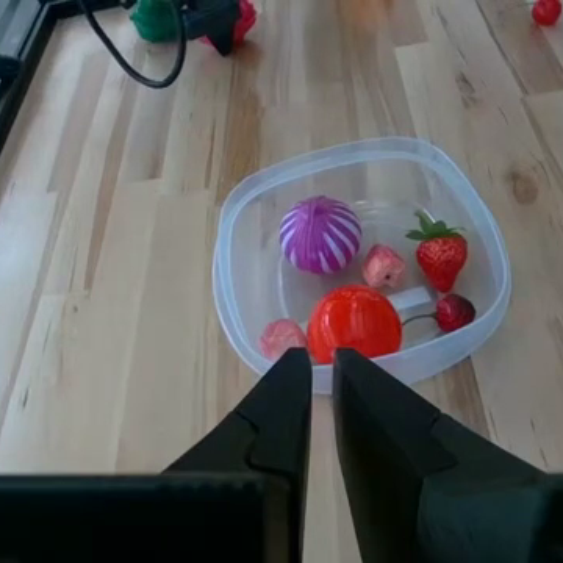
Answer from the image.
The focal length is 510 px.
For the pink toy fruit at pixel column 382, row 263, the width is 0.026 m.
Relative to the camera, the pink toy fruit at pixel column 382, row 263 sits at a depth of 0.330 m.
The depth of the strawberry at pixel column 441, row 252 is 0.320 m.
